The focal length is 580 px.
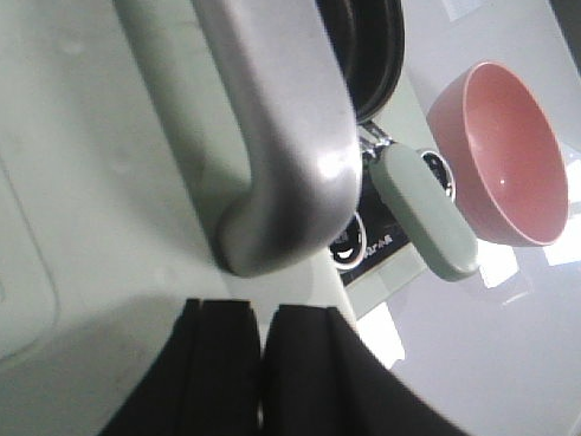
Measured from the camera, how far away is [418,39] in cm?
45.9

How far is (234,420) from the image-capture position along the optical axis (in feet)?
0.26

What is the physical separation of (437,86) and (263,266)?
1.259 feet

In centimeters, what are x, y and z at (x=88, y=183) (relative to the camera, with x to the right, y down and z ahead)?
(-3.8, -0.6, 10.7)

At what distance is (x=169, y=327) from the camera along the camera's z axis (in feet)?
0.37

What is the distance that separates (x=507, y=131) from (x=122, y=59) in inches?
15.57

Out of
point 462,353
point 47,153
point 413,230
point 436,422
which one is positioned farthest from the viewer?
point 462,353

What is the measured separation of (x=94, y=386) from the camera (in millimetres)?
104

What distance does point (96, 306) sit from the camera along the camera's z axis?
0.347ft

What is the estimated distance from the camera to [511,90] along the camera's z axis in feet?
1.43

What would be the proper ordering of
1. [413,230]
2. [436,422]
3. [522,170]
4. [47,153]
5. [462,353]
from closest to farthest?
[436,422] < [47,153] < [413,230] < [462,353] < [522,170]

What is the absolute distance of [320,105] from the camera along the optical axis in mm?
95

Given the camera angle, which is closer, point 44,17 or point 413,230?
point 44,17

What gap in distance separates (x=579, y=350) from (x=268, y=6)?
529 mm

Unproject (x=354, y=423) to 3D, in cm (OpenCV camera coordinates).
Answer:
(0.9, 2.8, 8.0)

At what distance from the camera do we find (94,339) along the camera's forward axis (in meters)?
0.10

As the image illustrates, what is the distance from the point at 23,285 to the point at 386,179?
0.17 metres

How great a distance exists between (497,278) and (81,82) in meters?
0.41

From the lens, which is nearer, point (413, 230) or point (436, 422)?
point (436, 422)

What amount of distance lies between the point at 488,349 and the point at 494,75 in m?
0.19

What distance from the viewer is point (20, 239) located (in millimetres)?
101

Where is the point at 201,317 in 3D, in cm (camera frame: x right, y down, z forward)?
(-1.6, 1.8, 10.3)

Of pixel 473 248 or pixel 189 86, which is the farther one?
pixel 473 248
